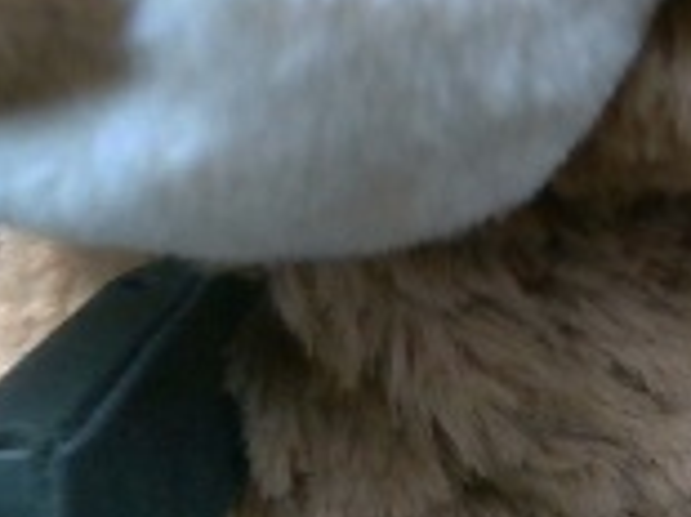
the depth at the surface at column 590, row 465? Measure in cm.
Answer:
I'd estimate 8 cm.
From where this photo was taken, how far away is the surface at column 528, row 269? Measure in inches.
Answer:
It's roughly 4 in from the lens.
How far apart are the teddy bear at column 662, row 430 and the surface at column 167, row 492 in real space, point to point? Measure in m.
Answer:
It comes to 0.04 m.
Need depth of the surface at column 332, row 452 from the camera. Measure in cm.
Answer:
It's roughly 9 cm from the lens.
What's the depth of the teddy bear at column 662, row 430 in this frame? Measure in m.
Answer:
0.08 m.
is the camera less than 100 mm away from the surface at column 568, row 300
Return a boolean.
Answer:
True
